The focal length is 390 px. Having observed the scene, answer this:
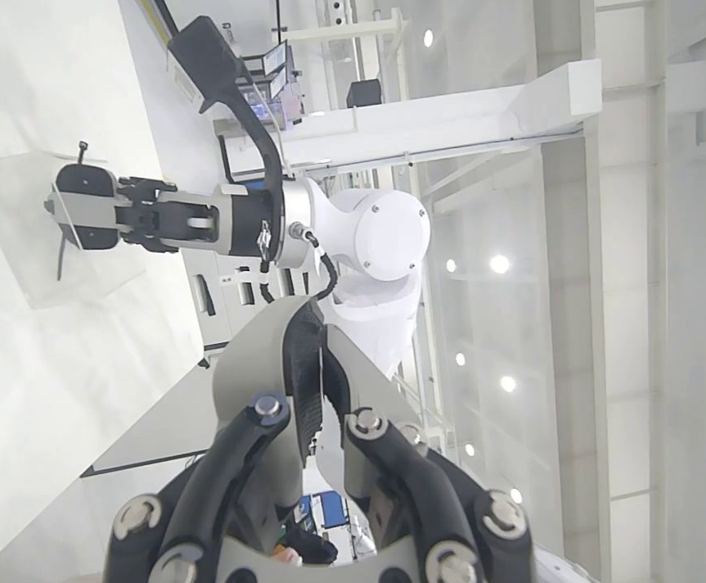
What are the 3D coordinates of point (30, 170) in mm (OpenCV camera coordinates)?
(-231, -86, 251)

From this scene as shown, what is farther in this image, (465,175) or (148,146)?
(465,175)

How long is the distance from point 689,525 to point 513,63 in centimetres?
411.9

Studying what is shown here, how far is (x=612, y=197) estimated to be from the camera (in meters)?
3.08

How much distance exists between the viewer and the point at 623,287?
308.6 cm

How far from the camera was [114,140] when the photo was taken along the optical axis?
0.41 m

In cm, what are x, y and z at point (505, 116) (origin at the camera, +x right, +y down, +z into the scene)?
(130.1, -149.8, 348.3)

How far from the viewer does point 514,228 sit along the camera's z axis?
12.917 feet

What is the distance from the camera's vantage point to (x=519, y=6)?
3.65 m

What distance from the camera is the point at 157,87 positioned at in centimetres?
245.6

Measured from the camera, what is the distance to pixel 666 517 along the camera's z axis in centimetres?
300.3

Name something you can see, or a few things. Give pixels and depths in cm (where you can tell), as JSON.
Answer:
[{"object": "tie", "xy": [83, 151]}, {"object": "block", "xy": [70, 285], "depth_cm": 26.8}]

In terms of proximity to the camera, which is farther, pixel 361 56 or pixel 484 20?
pixel 361 56

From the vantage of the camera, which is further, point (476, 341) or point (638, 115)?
point (476, 341)

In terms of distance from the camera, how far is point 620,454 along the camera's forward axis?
3118mm

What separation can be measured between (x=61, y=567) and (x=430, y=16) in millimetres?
5730

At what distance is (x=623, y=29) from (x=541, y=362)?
2.75 metres

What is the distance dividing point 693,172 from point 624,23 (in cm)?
126.2
